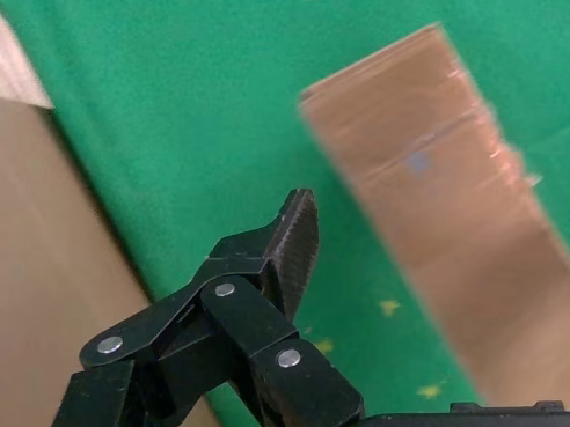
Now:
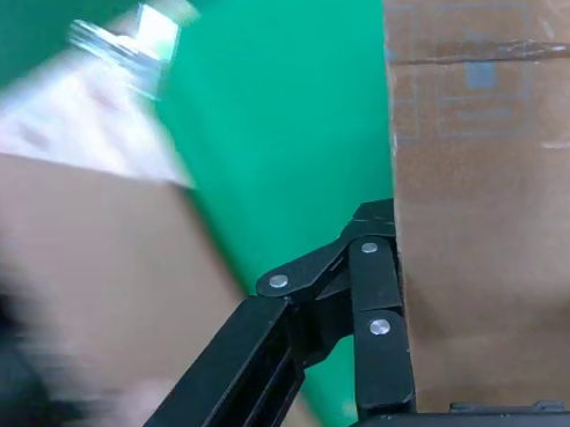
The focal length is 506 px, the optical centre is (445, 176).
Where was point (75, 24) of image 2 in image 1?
out of view
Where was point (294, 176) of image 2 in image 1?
[191, 109]
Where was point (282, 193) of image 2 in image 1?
[175, 128]
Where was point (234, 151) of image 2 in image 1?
[117, 74]
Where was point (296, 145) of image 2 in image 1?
[194, 73]
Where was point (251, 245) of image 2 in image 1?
[135, 187]
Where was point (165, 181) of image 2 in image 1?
[25, 103]
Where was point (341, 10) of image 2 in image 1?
out of view
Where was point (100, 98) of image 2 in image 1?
out of view
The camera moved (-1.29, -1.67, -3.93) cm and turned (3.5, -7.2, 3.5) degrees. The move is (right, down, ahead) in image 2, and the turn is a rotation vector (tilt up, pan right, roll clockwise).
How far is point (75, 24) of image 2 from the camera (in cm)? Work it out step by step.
Match in image 1: out of view, so can't triangulate
Depth by eye: about 44.0 cm
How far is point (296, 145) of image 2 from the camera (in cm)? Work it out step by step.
Match in image 1: (194, 73)
Lens distortion: small
With the camera's turn undone = (194, 73) rotated by (-3.5, 7.2, -3.5) degrees = (266, 122)
Disparity in x = 266 - 296 = -30 px
Pixels from centre = 266 - 445 = -179 px
Depth = (focal length * move right - pixels from centre * move ahead) / disparity = (506 * (-1.29) - (-179) * (-3.93)) / (-30) = (-652.74 - 703.47) / (-30) = -1356.21 / (-30) = 45.2 cm
